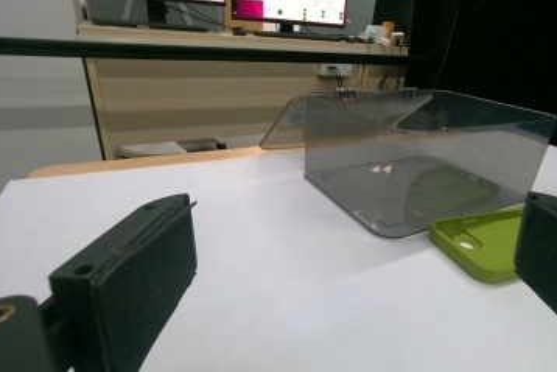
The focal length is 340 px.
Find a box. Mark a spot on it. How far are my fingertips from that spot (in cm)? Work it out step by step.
Where the fingertips would meet: at (349, 204), depth ≈ 11.2 cm
Box: at (423, 154), depth ≈ 26.6 cm
Ahead = object depth - fingertip depth = 26.6 - 11.2 = 15.4 cm
Right of the fingertips ≈ 7.4 cm
Down from the fingertips ≈ -3.0 cm
Straight-line distance = √(ahead² + right² + down²) = √(15.4² + 7.4² + (-3.0)²) = 17.3 cm
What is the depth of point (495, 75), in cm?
153.9
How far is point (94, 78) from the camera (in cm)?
117.3
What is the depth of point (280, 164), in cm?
43.8
